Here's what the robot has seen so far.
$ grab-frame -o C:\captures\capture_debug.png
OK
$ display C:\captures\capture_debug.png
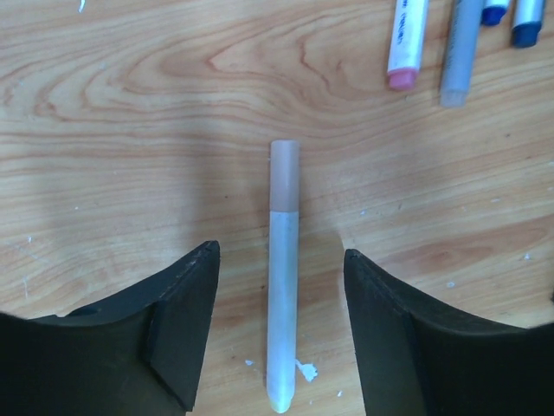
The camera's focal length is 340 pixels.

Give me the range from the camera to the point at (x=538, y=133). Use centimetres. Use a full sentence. The distance from the camera to the point at (x=538, y=133) comes out to 15.6 cm.
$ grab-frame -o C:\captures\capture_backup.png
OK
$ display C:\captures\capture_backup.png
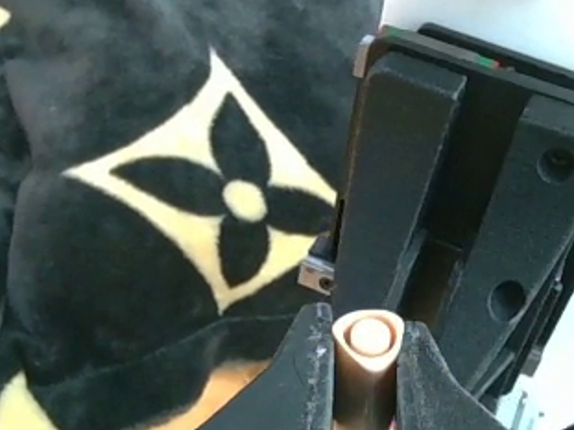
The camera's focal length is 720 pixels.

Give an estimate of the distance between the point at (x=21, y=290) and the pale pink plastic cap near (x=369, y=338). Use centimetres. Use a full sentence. The estimated distance from the pale pink plastic cap near (x=369, y=338) to the point at (x=21, y=290) is 27.4 cm.
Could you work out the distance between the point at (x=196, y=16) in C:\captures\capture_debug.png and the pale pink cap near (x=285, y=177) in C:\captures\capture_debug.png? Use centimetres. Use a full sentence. The distance separating the point at (x=196, y=16) in C:\captures\capture_debug.png and the pale pink cap near (x=285, y=177) in C:\captures\capture_debug.png is roughly 7.9 cm.
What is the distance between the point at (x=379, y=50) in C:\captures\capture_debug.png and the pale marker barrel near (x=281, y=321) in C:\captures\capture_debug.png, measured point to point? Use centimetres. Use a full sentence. The actual distance between the point at (x=379, y=50) in C:\captures\capture_debug.png and the pale marker barrel near (x=281, y=321) in C:\captures\capture_debug.png is close to 12.8 cm.
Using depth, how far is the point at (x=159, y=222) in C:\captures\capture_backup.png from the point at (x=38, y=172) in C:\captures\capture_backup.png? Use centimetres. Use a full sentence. The segment joining the point at (x=159, y=222) in C:\captures\capture_backup.png and the point at (x=38, y=172) in C:\captures\capture_backup.png has a length of 7.5 cm.
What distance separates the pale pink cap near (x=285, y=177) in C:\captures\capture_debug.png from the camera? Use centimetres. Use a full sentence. The pale pink cap near (x=285, y=177) in C:\captures\capture_debug.png is at a depth of 14.3 cm.
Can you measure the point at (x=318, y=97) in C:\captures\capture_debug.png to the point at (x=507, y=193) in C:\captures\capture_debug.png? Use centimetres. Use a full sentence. From the point at (x=318, y=97) in C:\captures\capture_debug.png to the point at (x=507, y=193) in C:\captures\capture_debug.png it is 10.0 cm.
